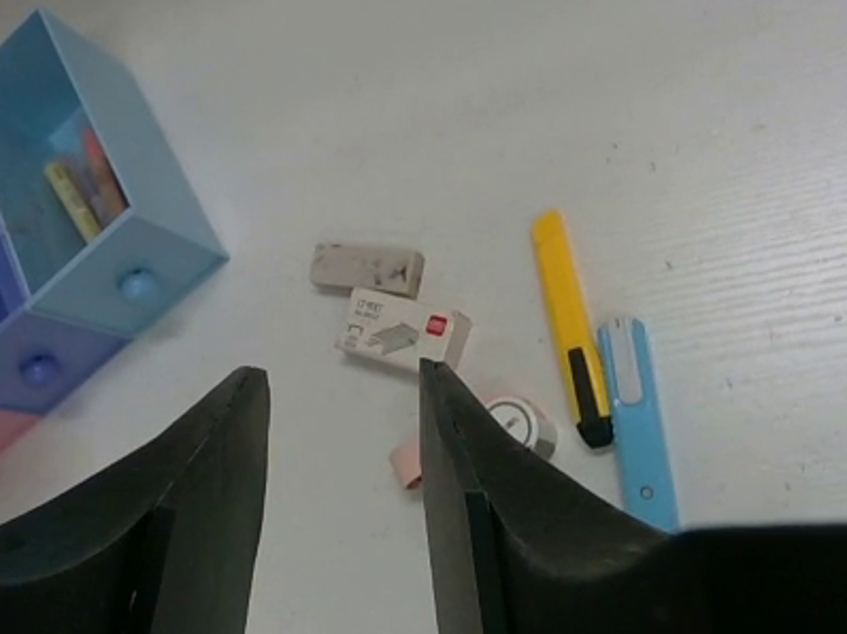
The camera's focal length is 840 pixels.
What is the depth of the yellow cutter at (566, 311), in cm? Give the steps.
Real span ≈ 10.1 cm
Edges: (542, 213), (600, 444)
Span in the image = √((600 - 542)² + (444 - 213)²) = 238 px
Distance = focal length · real span / span in the image = 840 · 10.1 / 238 = 35.6 cm
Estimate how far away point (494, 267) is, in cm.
37.3
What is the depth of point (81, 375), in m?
0.46
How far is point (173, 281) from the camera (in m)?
0.44
